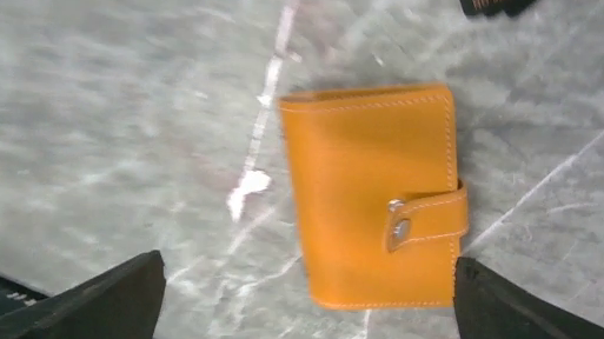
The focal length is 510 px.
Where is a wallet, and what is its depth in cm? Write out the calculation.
Position in the image: (369, 138)
Endpoints: (297, 210), (462, 187)
Apparent size = sqrt((462 - 297)**2 + (210 - 187)**2) = 167 px
Actual size ~ 7.5 cm
Distance from the camera = focal length * actual size / apparent size = 510 * 7.5 / 167 = 22.9 cm
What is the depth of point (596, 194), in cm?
22.3
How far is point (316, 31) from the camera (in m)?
0.22
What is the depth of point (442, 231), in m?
0.23
